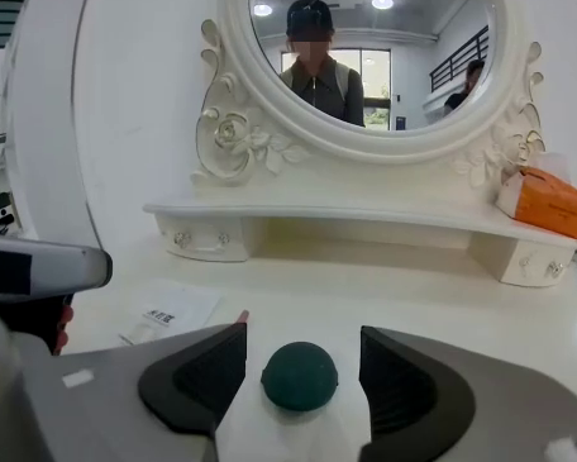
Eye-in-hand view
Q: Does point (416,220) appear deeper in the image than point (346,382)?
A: yep
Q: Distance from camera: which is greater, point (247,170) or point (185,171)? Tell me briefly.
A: Point (185,171) is deeper.
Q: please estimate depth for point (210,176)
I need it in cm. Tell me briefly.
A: I'd say 35.9 cm.
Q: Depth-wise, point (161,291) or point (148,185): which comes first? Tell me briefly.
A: Point (161,291) is nearer the lens.
